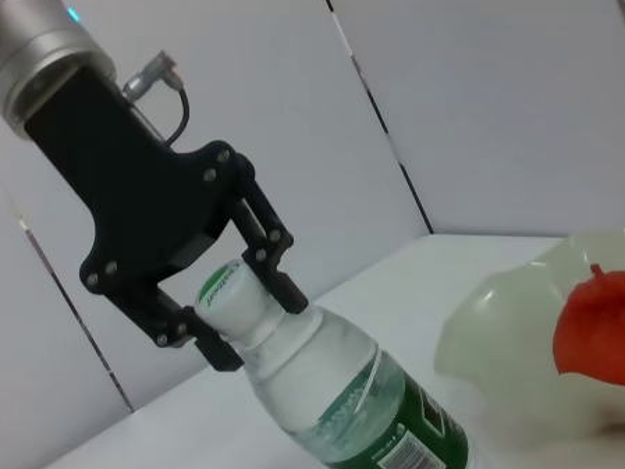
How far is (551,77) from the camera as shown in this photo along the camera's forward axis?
0.703 m

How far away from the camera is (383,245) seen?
1000 millimetres

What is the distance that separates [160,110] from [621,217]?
1.534 feet

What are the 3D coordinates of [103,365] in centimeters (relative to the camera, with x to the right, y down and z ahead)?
(-21.9, 13.7, 88.2)

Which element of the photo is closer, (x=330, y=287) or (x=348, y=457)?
(x=348, y=457)

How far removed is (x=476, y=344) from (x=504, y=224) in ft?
1.113

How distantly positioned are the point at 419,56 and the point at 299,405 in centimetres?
54.1

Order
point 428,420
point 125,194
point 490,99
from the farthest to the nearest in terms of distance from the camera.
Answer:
1. point 490,99
2. point 428,420
3. point 125,194

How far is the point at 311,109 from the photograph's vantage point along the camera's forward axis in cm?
95.3

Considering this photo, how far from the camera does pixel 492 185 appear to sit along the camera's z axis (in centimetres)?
85.5

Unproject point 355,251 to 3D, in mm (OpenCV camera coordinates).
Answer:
(51, 20, 987)

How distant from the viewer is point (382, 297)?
0.870 meters

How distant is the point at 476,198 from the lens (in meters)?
0.893

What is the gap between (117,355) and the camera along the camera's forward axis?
88.8 centimetres

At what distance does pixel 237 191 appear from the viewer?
366mm

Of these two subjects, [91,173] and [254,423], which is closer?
[91,173]

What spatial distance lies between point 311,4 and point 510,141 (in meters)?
0.293

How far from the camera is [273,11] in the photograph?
929 mm

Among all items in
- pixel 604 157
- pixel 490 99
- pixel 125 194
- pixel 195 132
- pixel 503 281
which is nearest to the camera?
pixel 125 194

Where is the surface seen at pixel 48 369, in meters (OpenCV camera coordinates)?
(-0.269, 0.137, 0.856)

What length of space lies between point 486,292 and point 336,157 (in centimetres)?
41.4

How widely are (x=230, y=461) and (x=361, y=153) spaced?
0.438 meters

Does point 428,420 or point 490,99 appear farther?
point 490,99
